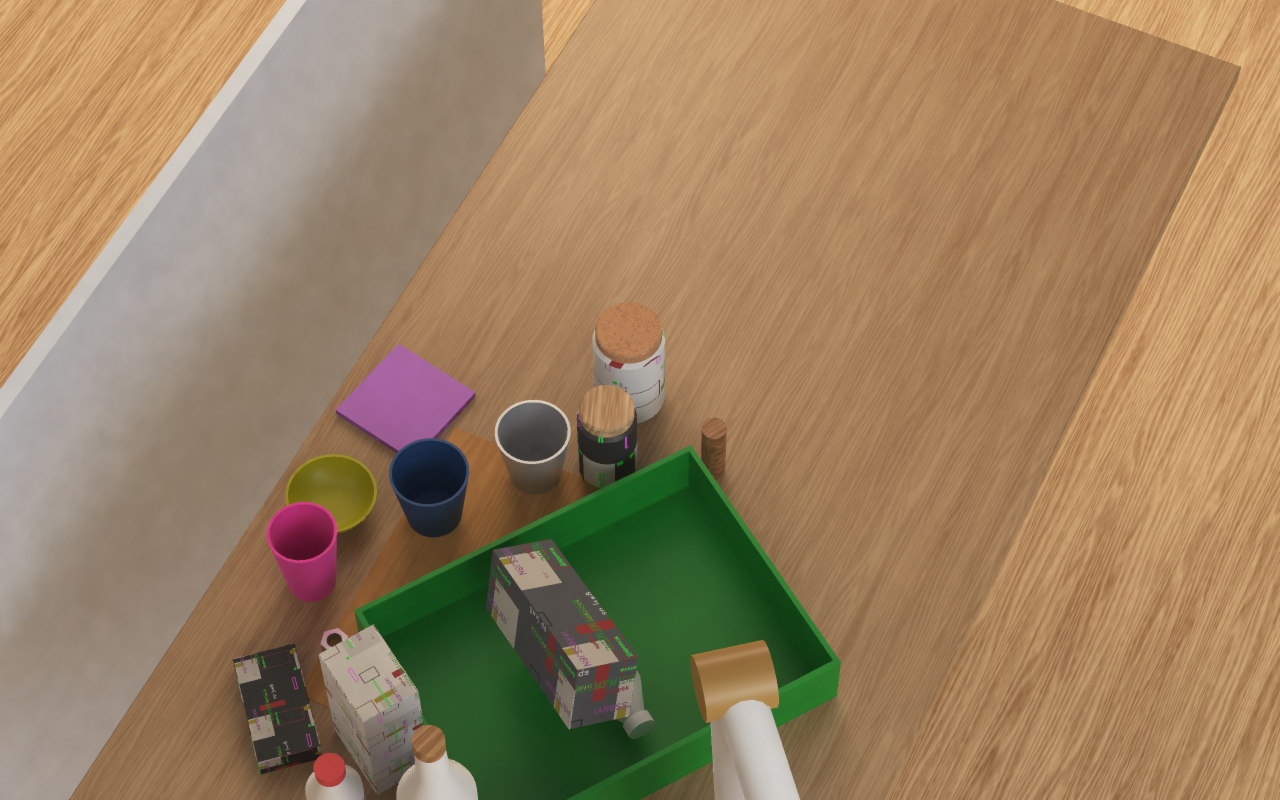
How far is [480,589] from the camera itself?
298.1 cm

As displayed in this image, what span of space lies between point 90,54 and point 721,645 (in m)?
1.825

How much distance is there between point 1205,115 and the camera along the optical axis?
3330 millimetres

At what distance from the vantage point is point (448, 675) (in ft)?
9.598

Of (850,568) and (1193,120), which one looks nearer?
(850,568)

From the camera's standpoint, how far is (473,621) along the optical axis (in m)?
2.960

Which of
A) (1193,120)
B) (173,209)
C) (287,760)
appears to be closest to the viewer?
(287,760)

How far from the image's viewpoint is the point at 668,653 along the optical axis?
2.938 meters

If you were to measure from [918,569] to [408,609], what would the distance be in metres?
0.542

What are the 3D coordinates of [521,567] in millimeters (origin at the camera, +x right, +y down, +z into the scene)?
(-119, 169, 2835)

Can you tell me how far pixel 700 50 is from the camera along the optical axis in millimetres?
3388

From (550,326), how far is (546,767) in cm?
54.7

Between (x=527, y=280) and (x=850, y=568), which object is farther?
(x=527, y=280)

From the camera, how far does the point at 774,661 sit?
2.932 m

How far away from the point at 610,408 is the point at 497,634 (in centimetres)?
26.5

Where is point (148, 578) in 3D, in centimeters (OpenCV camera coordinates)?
(-59.5, 21.6, 341.0)

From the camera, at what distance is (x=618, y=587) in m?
2.981
